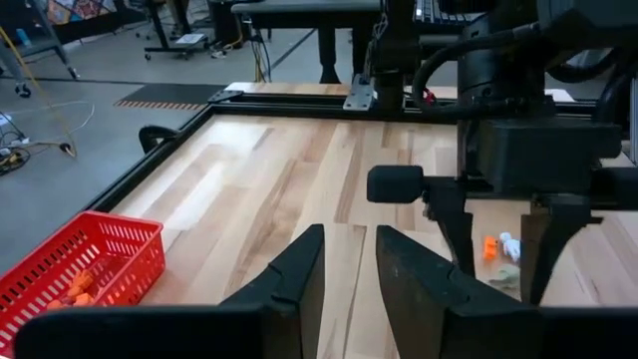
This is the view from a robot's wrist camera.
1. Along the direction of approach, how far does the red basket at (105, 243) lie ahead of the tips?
230 mm.
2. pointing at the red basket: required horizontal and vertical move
264 mm to the left / 140 mm down.
